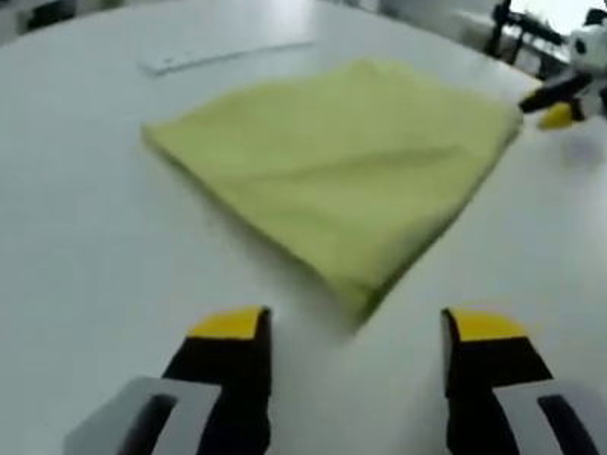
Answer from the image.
Looking at the spot at [207, 101] and the spot at [225, 194], the one further back is the spot at [207, 101].
The front-to-back separation from the spot at [416, 337] back to the spot at [457, 245] is 4 centimeters.
The distance between the lens and the spot at [148, 264] is 15 centimeters.
Looking through the camera, the spot at [595, 215] is about 21 centimeters away.
Measured in 3D, the distance from the spot at [457, 245] to the spot at [416, 337] is 7 centimeters.
Measured point to point, the spot at [148, 264] and the spot at [291, 218] are 8 centimeters apart.
Between the spot at [595, 215] and the spot at [225, 194], the distance is 32 centimeters.
